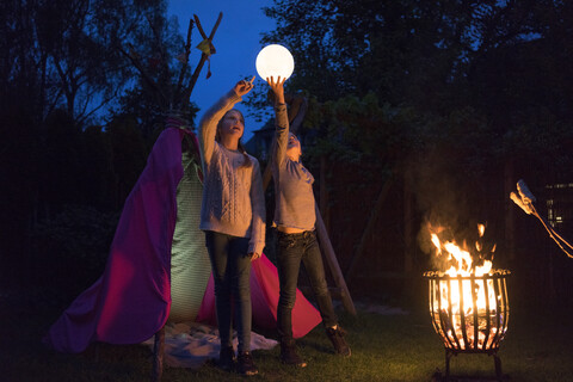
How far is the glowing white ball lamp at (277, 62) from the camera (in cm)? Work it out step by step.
Edges: (255, 62), (294, 62)
Physical size ≈ 28.6 cm
Apparent size = 294 − 255 = 39 px
Focal length ≈ 540 px
Depth = focal length × physical size / apparent size = 540 × 28.6 / 39 = 396.0 cm
